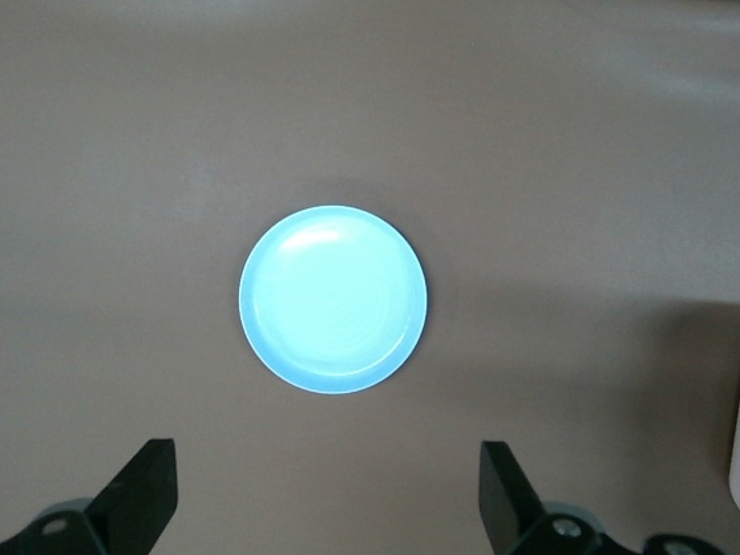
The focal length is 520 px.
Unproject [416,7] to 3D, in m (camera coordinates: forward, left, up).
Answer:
(0.507, -0.046, 0.268)

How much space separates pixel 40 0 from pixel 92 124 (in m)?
0.140

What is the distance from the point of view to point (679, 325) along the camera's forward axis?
0.509 metres

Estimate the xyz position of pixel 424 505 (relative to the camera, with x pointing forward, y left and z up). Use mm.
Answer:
(529, -56, -234)

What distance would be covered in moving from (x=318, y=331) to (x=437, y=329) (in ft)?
0.396

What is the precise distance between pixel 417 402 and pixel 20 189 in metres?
0.475

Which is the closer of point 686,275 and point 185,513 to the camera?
point 686,275

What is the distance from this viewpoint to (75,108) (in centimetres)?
52.8

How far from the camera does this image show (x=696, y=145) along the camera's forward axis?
0.500 m

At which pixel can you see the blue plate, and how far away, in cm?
(334,299), 51.9 cm

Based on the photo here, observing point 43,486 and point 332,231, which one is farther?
point 43,486

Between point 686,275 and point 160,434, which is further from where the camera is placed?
point 160,434

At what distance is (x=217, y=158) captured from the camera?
0.524m

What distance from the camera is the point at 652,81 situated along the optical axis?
49.9 centimetres

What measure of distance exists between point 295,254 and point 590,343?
30.7 centimetres

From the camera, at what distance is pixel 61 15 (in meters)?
0.525

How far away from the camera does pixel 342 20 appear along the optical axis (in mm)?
511

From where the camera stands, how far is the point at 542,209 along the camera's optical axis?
0.510 metres
